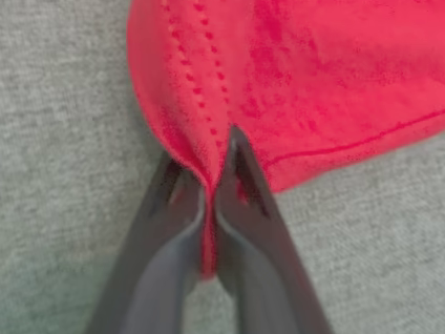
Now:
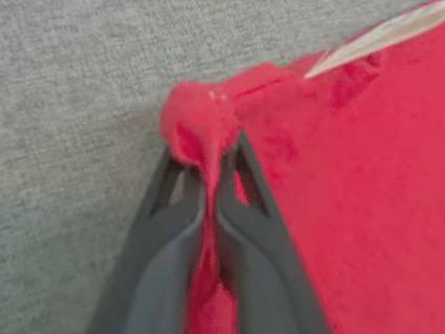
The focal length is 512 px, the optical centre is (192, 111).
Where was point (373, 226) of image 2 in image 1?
out of view
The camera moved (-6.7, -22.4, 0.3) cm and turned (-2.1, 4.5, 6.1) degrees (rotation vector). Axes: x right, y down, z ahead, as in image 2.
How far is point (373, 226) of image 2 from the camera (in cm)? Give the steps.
In image 1: out of view, so can't triangulate
Estimated depth ≈ 13.9 cm
